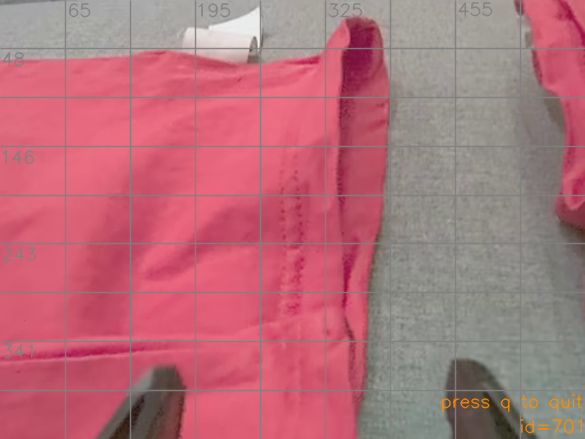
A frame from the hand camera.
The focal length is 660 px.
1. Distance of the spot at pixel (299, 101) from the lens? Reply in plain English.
Along the camera's viewing axis, the spot at pixel (299, 101) is 22.6 centimeters out.
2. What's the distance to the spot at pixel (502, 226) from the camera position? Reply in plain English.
The spot at pixel (502, 226) appears at a camera distance of 18.6 centimeters.
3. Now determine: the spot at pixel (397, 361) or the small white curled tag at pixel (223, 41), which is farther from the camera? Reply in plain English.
Of the two, the spot at pixel (397, 361) and the small white curled tag at pixel (223, 41), the farther is the small white curled tag at pixel (223, 41).
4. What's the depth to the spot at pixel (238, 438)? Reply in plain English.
Along the camera's viewing axis, the spot at pixel (238, 438) is 13.4 centimeters out.
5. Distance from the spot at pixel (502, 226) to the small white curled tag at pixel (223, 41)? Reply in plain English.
Taking depth into account, the small white curled tag at pixel (223, 41) and the spot at pixel (502, 226) are 14.0 centimeters apart.
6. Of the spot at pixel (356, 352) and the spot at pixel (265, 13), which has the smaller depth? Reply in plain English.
Comparing how far the spot at pixel (356, 352) and the spot at pixel (265, 13) are from the camera, the nearer is the spot at pixel (356, 352).
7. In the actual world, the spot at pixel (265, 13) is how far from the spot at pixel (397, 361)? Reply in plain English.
Measured point to point, the spot at pixel (265, 13) and the spot at pixel (397, 361) are 21.5 centimeters apart.
